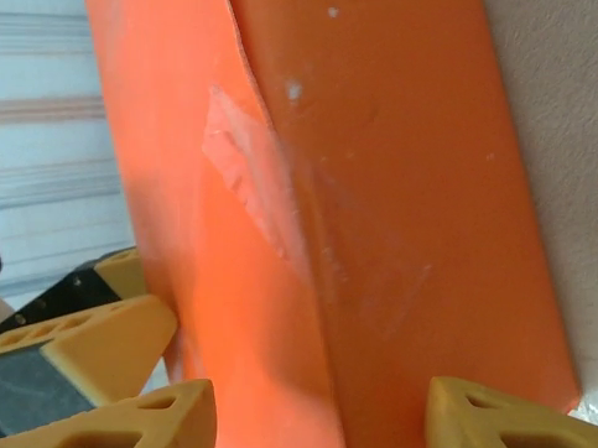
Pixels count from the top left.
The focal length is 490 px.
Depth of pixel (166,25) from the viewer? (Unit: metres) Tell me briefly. Depth: 0.128 metres.
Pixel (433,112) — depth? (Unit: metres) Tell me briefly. Depth: 0.107 metres.
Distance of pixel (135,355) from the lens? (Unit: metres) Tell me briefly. Roughly 0.166 metres.
